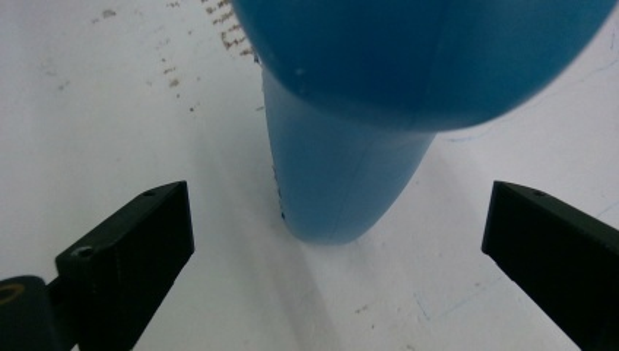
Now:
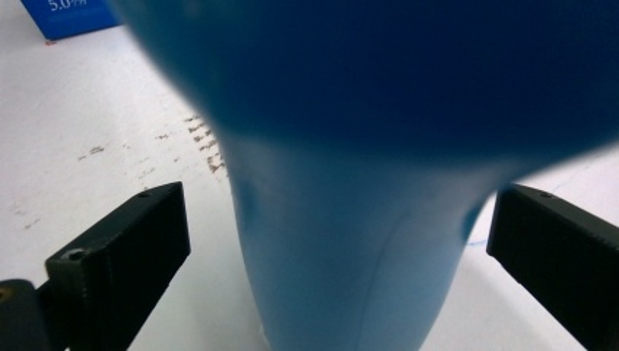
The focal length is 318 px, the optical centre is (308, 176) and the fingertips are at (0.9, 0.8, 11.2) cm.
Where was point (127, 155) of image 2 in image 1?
[141, 23]
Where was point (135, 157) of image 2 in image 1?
[148, 25]
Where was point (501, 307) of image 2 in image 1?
[458, 193]
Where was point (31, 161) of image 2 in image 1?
[45, 20]
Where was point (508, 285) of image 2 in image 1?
[470, 177]
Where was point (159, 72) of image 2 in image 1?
out of view
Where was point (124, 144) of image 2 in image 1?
[136, 9]
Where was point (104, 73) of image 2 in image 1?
out of view
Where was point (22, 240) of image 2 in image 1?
[59, 99]
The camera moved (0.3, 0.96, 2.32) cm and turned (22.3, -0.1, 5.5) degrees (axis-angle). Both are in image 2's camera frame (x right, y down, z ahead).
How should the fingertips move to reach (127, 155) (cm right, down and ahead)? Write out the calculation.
Same point in image 1: (141, 23)
Lens distortion: small
With the camera's turn undone = (141, 23) rotated by (-22.3, 0.1, -5.5) degrees = (150, 172)
Disparity in x = 150 - 127 = 23 px
Pixels from centre = 150 - 308 = -158 px
Depth = (focal length * move right - pixels from centre * move ahead) / disparity = (318 * 0.3 - (-158) * 2.32) / 23 = (95.4 - (-366.56)) / 23 = 461.96 / 23 = 20.1 cm
Right of the camera = (x - centre x) * depth / focal length = (127 - 308) * 20.1 / 318 = -11.4 cm
Down from the camera = (y - centre y) * depth / focal length = (155 - 176) * 20.1 / 318 = -1.3 cm
Offset = (right, down, depth) - fingertips = (-11.4, -1.3, 20.1) - (0.9, 0.8, 11.2) = (-12.3, -2.1, 8.9) cm
Between the fingers? no
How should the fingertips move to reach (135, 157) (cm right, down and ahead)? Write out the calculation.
Same point in image 1: (148, 25)
Lens distortion: small
With the camera's turn undone = (148, 25) rotated by (-22.3, 0.1, -5.5) degrees = (156, 173)
Disparity in x = 156 - 135 = 21 px
Pixels from centre = 156 - 308 = -152 px
Depth = (focal length * move right - pixels from centre * move ahead) / disparity = (318 * 0.3 - (-152) * 2.32) / 21 = (95.4 - (-352.64)) / 21 = 448.04 / 21 = 21.3 cm
Right of the camera = (x - centre x) * depth / focal length = (135 - 308) * 21.3 / 318 = -11.6 cm
Down from the camera = (y - centre y) * depth / focal length = (157 - 176) * 21.3 / 318 = -1.3 cm
Offset = (right, down, depth) - fingertips = (-11.6, -1.3, 21.3) - (0.9, 0.8, 11.2) = (-12.5, -2.1, 10.1) cm
Between the fingers? no
